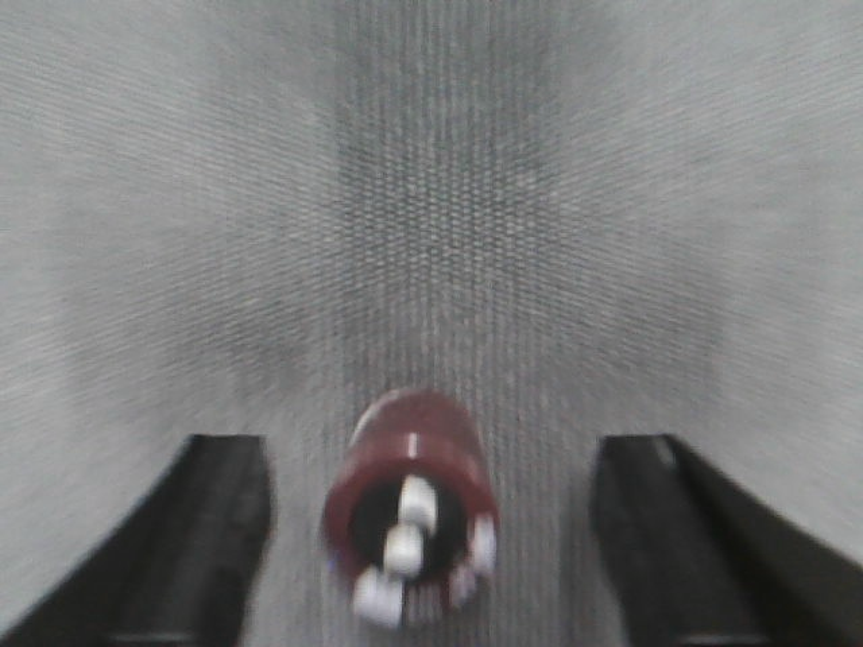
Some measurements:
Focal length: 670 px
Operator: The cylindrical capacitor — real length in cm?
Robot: about 4.4 cm
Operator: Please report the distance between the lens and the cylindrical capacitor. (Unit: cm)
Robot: about 10.6 cm
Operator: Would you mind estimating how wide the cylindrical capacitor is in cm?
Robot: about 2.8 cm
